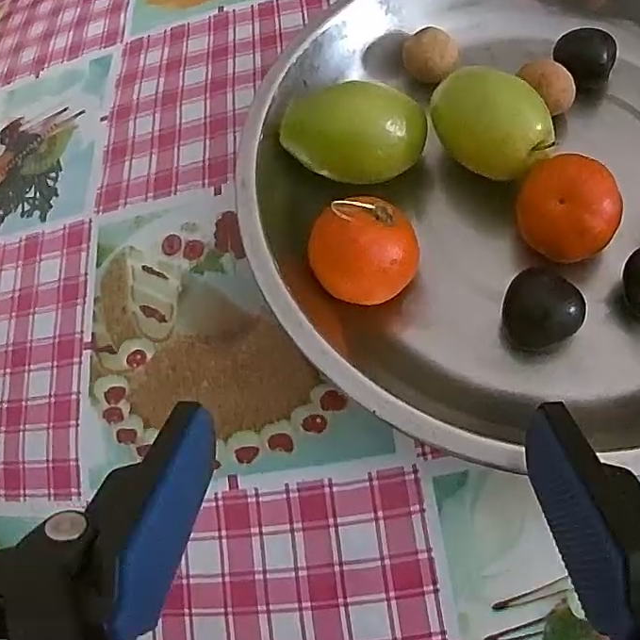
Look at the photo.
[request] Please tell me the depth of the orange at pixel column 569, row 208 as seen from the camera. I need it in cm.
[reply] Approximately 18.0 centimetres
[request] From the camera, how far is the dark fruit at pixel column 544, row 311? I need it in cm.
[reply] Approximately 17.7 centimetres
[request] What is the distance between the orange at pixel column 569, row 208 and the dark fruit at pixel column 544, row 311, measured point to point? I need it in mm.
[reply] Approximately 35 millimetres
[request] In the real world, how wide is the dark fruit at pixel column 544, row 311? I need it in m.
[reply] Approximately 0.027 metres
